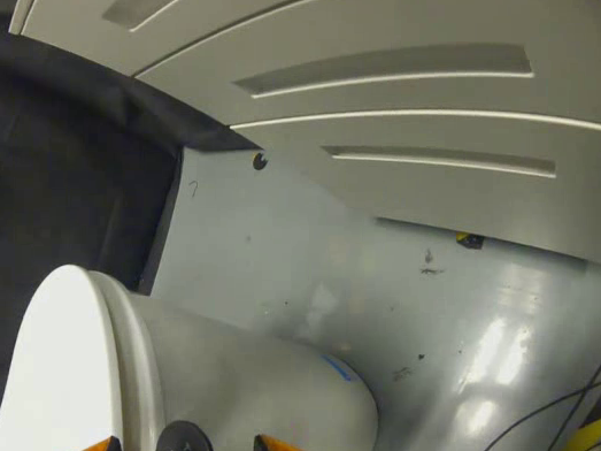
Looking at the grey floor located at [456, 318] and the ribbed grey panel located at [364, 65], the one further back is the grey floor.
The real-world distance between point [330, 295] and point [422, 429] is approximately 11.7 in.
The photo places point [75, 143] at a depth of 38.9 in.
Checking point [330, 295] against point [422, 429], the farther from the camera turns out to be point [330, 295].
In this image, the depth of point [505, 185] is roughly 11.2 in.
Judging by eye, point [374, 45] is 7.3 in from the camera.
